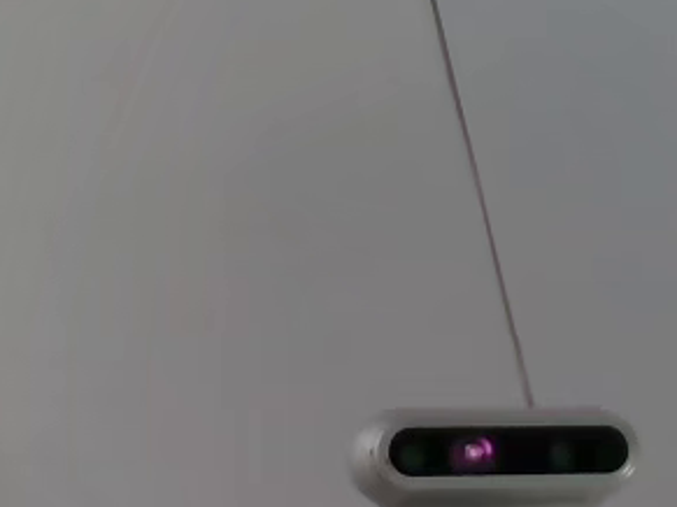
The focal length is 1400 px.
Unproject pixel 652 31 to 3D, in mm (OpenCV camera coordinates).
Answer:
(179, -127, 801)

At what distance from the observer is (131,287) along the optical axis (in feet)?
2.63

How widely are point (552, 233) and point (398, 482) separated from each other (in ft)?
1.13

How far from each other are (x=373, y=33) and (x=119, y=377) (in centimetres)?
24.2

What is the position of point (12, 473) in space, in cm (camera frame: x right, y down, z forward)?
(-18.0, 12.2, 79.2)

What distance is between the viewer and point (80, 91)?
815 mm

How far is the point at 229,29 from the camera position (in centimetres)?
81.4

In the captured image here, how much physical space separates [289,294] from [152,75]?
0.15 m

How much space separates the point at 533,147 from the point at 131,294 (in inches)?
9.54

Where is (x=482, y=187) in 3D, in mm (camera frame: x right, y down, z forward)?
(82, -38, 797)

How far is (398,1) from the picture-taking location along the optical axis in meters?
0.81

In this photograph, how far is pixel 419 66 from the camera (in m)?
0.81

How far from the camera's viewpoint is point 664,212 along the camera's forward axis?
79.1 cm

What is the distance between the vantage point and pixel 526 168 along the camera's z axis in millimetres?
798

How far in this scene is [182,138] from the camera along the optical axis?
31.85 inches

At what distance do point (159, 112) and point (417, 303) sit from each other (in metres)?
0.18

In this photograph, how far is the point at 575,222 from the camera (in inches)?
31.21

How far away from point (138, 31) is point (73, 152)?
78 mm
